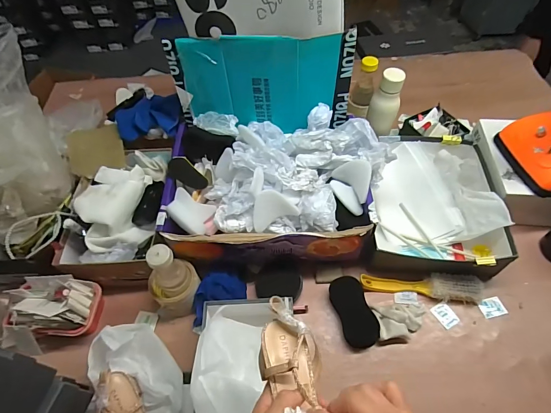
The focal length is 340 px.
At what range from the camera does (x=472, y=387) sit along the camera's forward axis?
57.4 cm

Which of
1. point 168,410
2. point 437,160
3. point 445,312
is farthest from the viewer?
point 437,160

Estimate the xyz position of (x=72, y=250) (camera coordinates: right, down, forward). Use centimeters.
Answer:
(-41.2, 8.9, 68.2)

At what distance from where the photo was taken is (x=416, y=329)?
63.3 cm

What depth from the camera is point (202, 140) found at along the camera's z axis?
76.6 cm

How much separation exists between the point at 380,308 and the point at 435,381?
149 mm

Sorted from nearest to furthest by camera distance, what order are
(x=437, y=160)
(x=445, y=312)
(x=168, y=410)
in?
(x=168, y=410) → (x=445, y=312) → (x=437, y=160)

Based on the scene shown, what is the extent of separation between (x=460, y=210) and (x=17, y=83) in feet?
3.113

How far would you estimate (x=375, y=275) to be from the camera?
708mm

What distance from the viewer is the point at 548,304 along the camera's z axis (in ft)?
2.188

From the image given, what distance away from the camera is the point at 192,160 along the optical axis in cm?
78.1

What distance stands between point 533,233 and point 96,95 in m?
1.306

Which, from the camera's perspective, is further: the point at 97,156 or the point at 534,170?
the point at 97,156

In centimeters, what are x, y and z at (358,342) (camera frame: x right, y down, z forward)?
(15.3, 25.1, 62.0)

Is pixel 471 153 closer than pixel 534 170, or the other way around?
pixel 534 170

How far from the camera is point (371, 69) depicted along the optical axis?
815mm

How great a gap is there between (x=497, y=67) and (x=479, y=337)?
2.761ft

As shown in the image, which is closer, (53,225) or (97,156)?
(53,225)

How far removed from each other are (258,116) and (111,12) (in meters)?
2.267

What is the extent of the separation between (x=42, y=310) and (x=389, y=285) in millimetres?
649

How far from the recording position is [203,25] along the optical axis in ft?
1.972

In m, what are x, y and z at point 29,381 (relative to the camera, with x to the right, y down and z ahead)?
(-0.292, 0.208, 0.400)

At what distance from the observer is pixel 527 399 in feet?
1.839
